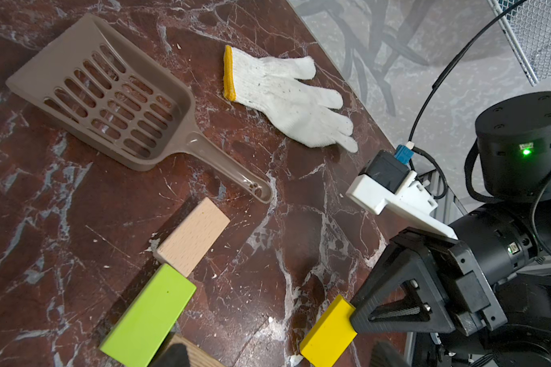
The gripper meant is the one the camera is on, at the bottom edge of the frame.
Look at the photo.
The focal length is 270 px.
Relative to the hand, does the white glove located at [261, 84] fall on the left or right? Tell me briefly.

The white glove located at [261, 84]? left.

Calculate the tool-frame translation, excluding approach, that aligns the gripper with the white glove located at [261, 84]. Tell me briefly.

Move 2.2 cm to the left and 6.0 cm up.

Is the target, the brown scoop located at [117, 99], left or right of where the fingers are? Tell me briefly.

The answer is left.

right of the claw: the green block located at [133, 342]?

no

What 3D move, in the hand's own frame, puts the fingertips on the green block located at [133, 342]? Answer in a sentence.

Shift 9.3 cm to the left, 6.3 cm down and 5.4 cm forward.

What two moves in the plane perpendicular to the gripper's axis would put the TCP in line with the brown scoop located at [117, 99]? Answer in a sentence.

Move the gripper 13.5 cm to the left and 5.9 cm up.

